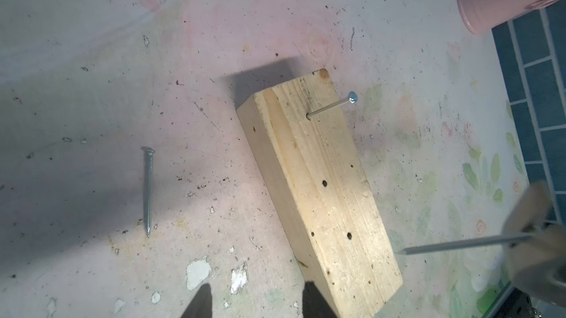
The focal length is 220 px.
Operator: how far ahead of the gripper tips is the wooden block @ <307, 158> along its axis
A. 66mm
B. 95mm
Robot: B
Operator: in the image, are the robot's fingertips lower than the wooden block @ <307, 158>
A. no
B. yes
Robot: B
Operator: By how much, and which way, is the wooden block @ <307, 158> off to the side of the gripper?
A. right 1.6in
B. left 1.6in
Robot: A
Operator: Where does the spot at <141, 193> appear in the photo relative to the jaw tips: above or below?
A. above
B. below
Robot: A
